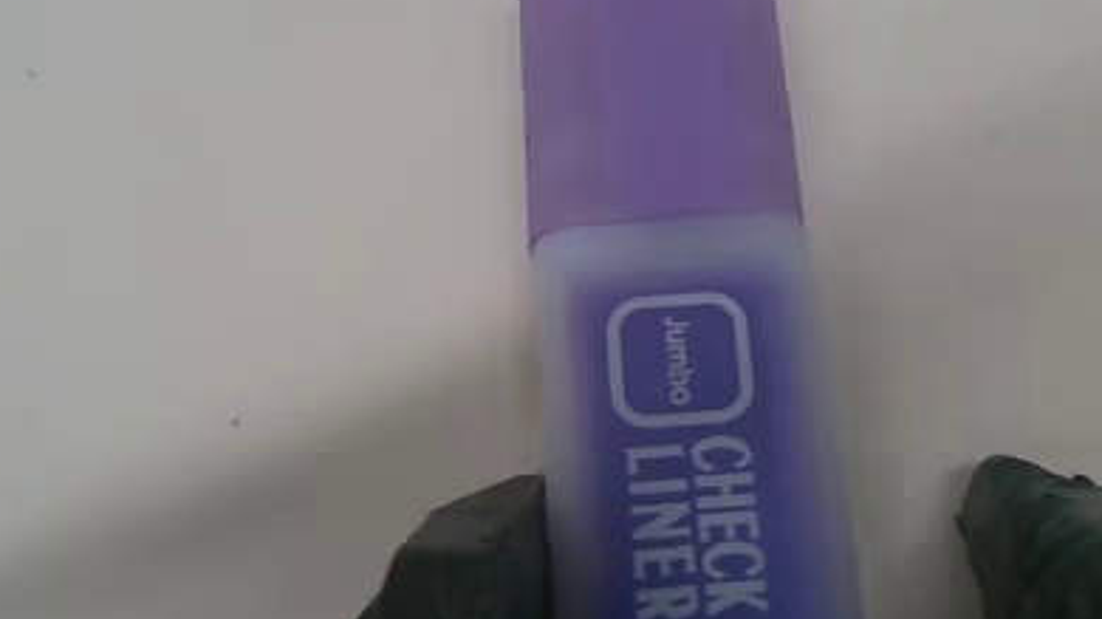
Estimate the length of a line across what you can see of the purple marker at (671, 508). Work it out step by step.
True size ~ 2.3 cm
Opposite edges: (553, 522), (840, 490)
Size in pixels = sqrt((840 - 553)**2 + (522 - 490)**2) = 289 px
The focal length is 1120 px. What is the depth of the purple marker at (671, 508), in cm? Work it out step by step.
Depth = focal length * true size / size in pixels = 1120 * 2.3 / 289 = 8.9 cm
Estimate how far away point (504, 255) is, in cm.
11.5
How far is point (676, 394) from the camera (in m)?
0.092
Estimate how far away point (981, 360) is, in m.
0.110
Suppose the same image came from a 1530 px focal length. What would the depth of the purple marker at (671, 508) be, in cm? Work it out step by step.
Depth = focal length * true size / size in pixels = 1530 * 2.3 / 289 = 12.2 cm
